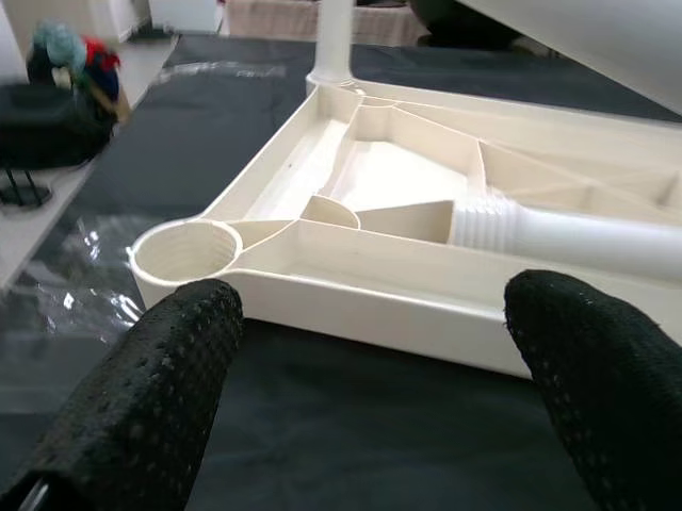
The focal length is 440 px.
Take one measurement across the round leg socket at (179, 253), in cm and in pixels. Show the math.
Real size ≈ 4.7 cm
Opposite edges: (134, 272), (236, 231)
Size in the image = √((236 − 134)² + (272 − 231)²) = 110 px
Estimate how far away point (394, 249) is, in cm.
20.0
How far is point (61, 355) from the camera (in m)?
0.191
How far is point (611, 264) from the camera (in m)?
0.207
